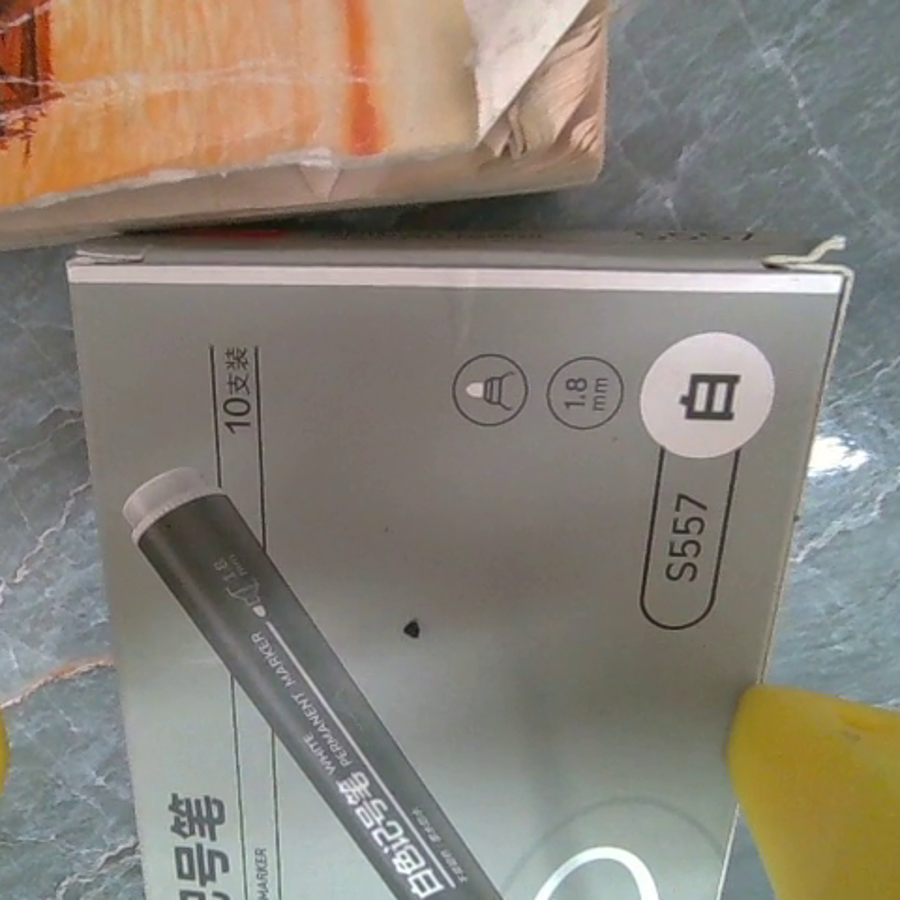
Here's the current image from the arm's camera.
**In the wrist camera image, does the orange-covered book need to be moved right or left to be at the grey flat box at x=452, y=561?**
Right

**To reach the orange-covered book in this image, which way should the grey flat box at x=452, y=561 go vertically?**
Up

